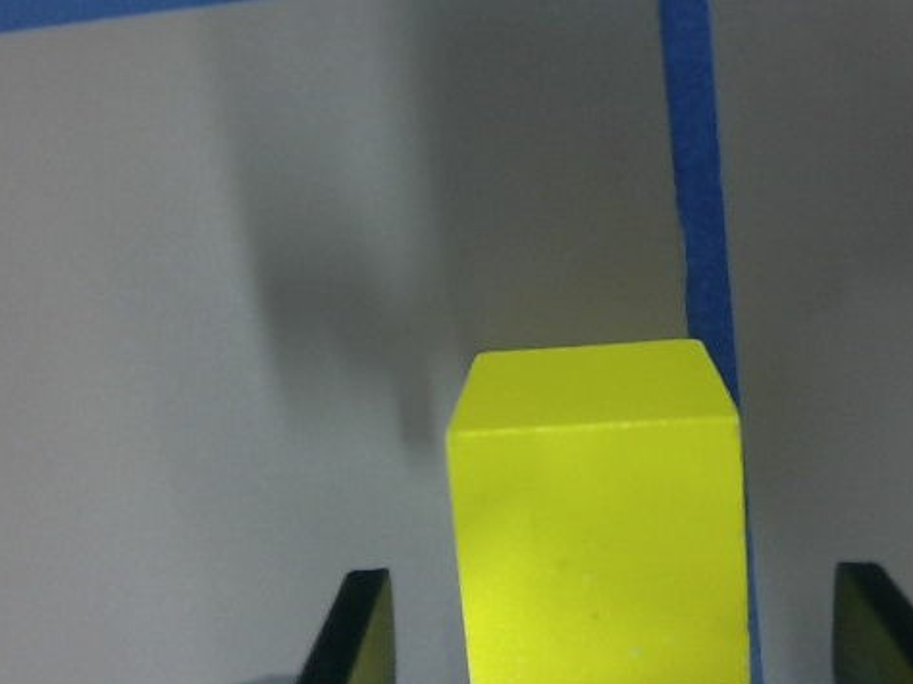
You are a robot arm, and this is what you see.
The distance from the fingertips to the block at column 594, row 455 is 3 cm.
